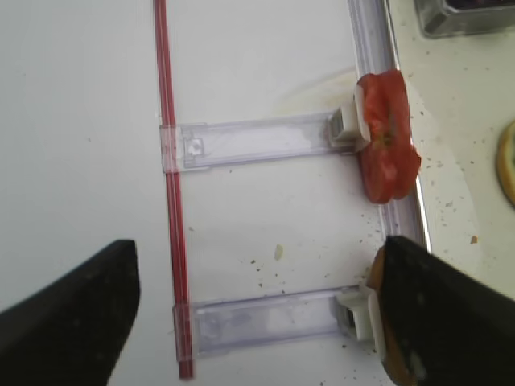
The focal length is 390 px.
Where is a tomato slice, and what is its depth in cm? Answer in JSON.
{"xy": [390, 161], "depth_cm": 26.4}
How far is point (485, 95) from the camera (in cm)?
32.6
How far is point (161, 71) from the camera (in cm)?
32.6
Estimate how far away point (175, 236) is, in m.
0.306
